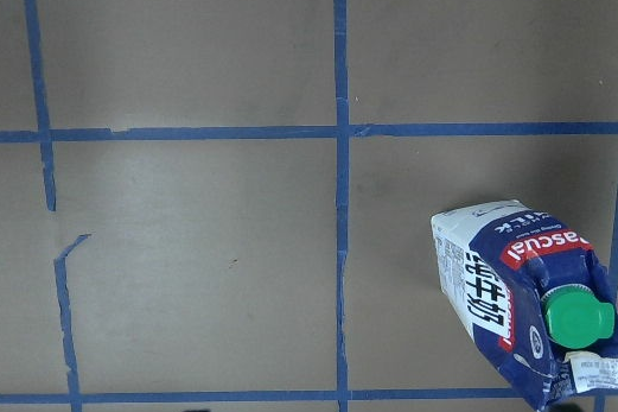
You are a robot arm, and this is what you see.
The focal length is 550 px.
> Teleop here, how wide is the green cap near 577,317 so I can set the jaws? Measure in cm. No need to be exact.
4 cm
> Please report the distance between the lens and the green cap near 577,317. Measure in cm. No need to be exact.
29 cm
